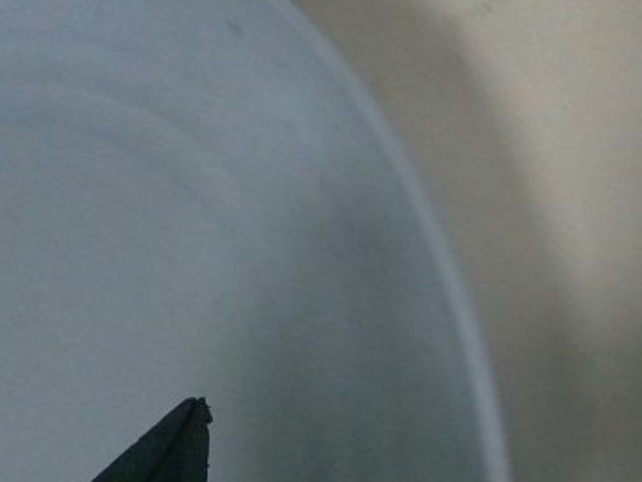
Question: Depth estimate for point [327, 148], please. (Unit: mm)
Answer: ~118 mm

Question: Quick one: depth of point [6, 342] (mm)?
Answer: ~148 mm

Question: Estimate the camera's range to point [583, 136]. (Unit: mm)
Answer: ~115 mm

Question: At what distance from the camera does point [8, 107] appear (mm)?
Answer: ~155 mm

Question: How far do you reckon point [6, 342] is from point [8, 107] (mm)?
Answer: ~48 mm

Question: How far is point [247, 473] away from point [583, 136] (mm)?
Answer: ~81 mm

